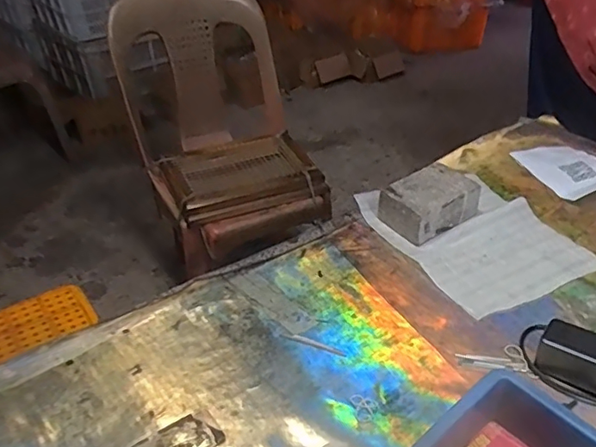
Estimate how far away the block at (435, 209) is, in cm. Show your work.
Edges: (387, 226), (473, 179)
Real size ≈ 16.5 cm
Apparent size = √((473 - 387)² + (226 - 179)²) = 98 px
Focal length ≈ 530 px
Depth = focal length × real size / apparent size = 530 × 16.5 / 98 = 89.2 cm
